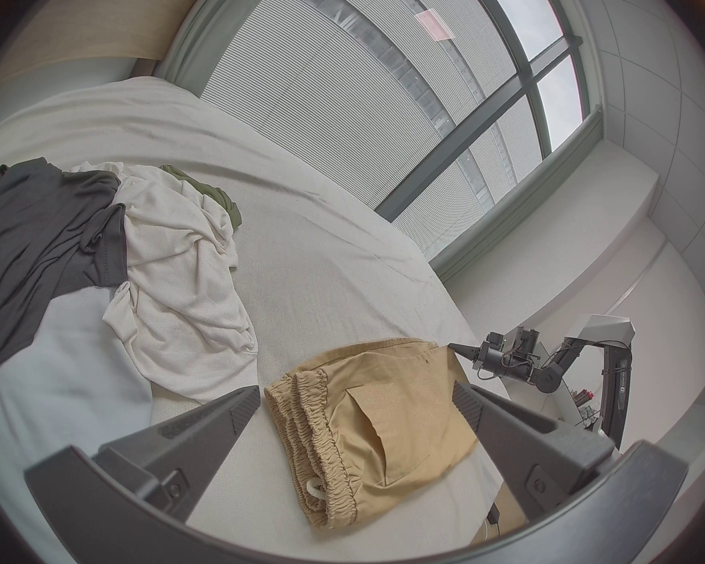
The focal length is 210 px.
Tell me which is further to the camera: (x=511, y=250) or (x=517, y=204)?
(x=511, y=250)

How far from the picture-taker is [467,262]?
6.066 feet

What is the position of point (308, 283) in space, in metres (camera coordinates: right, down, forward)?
(-0.077, 0.003, 0.355)

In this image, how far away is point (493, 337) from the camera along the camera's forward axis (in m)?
0.443

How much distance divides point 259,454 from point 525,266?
223.5 cm

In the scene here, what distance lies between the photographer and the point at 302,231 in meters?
0.454

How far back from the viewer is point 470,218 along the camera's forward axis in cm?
162.9

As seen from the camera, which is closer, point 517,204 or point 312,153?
point 312,153

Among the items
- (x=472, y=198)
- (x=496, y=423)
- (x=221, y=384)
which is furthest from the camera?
(x=472, y=198)

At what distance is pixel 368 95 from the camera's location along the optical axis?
900mm

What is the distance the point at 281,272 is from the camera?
0.326 metres

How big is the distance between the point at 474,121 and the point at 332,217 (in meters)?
1.312

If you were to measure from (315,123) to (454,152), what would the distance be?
2.963ft

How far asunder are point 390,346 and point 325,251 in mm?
253

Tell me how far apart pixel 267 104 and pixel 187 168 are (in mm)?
850

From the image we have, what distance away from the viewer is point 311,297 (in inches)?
13.35

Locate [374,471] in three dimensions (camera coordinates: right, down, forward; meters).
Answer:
(0.022, 0.193, 0.163)

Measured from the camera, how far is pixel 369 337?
1.246 feet

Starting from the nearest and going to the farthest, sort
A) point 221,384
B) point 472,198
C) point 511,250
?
point 221,384, point 472,198, point 511,250

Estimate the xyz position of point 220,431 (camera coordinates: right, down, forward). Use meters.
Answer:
(-0.047, 0.054, 0.056)

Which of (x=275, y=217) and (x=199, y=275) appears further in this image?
(x=275, y=217)

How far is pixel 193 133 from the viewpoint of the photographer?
378 millimetres

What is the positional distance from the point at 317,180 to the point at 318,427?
915 millimetres
